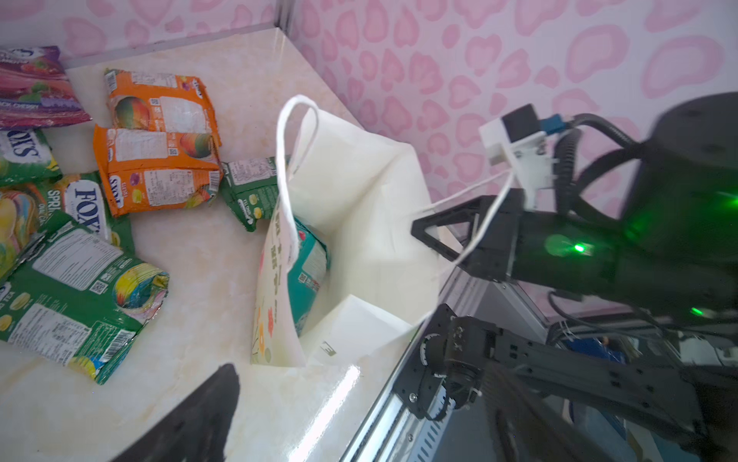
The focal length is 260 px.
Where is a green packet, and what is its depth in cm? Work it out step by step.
Location: (250, 191)
Edge pixels: (245, 160), (254, 230)
Size in pixels = √((254 - 245)² + (230 - 160)²) = 71 px
Actual size ≈ 12.0 cm
Distance = focal length · actual size / size in pixels = 260 · 12.0 / 71 = 43.9 cm
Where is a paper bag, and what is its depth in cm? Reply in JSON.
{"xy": [352, 183], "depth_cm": 32.7}
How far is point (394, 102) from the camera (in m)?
0.629
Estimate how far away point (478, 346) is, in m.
0.379
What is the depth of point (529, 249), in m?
0.193
